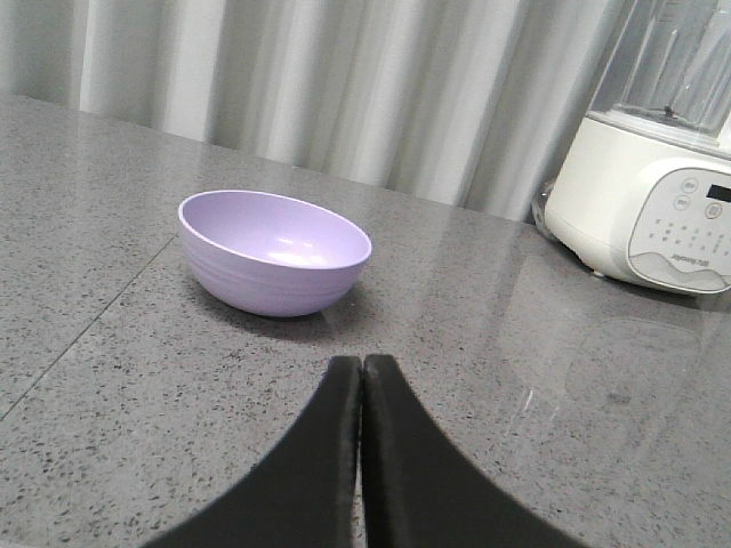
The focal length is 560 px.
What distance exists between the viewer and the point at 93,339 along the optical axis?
1.076 feet

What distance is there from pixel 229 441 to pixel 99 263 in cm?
19.8

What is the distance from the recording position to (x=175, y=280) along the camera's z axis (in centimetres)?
41.4

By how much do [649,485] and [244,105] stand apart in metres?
0.685

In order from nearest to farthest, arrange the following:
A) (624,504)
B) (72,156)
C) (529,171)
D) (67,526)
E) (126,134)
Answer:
(67,526) → (624,504) → (72,156) → (126,134) → (529,171)

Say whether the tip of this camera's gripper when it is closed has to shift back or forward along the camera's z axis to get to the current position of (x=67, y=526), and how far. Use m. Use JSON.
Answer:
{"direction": "forward", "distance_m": 0.098}

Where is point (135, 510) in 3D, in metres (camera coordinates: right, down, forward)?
(-0.093, 0.102, 0.232)

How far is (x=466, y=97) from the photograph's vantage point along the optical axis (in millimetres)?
796

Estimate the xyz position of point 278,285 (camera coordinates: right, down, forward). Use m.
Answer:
(-0.054, 0.017, 0.349)

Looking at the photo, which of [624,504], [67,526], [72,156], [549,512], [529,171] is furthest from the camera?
[529,171]

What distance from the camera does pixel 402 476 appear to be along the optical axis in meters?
0.074

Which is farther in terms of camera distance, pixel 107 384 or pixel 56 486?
pixel 107 384

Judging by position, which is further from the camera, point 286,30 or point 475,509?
point 286,30

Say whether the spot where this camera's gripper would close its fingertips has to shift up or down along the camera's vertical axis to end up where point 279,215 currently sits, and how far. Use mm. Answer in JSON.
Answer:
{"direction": "up", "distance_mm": 65}

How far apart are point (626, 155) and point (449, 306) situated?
296 millimetres

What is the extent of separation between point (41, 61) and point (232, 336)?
653 millimetres

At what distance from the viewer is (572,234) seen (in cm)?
69.7

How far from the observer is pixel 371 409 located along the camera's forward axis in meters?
0.095

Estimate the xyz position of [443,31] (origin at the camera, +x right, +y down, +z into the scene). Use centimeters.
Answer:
(10.7, -31.1, 78.0)

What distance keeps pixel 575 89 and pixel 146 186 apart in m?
0.568

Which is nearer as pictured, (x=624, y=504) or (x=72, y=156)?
(x=624, y=504)

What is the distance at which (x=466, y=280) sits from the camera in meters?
0.569

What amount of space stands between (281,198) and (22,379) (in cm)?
22.9

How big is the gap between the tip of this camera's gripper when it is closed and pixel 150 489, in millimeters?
169

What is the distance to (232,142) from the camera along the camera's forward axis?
0.827m

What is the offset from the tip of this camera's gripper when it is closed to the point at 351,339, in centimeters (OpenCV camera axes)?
(-1.0, 2.7, 28.0)

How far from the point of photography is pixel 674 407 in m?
0.434
